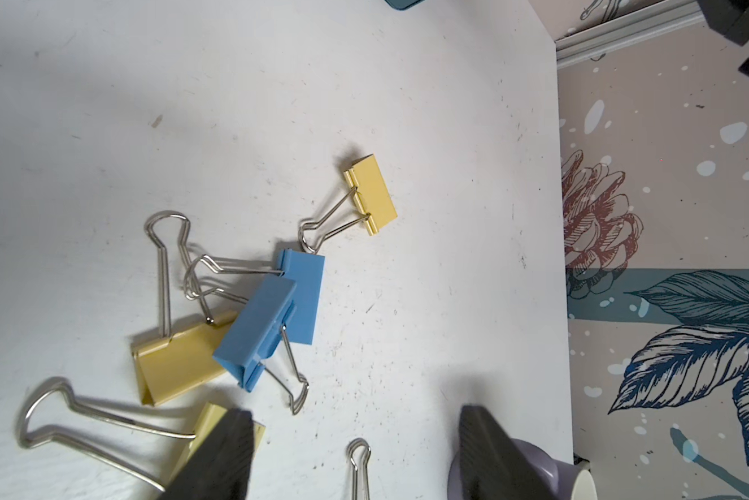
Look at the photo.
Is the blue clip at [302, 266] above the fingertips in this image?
yes
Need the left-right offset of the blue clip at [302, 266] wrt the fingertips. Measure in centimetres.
3.4 to the left
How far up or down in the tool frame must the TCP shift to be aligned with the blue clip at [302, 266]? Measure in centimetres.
4.9 down
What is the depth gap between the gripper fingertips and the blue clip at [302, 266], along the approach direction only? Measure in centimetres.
13.1
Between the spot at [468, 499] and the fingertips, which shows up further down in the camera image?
the spot at [468, 499]
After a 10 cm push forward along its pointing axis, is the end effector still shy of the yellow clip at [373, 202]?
yes
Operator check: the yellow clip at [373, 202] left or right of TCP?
right
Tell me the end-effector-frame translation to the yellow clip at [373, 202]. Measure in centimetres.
1.2 to the right, 4.0 down, 19.4 forward
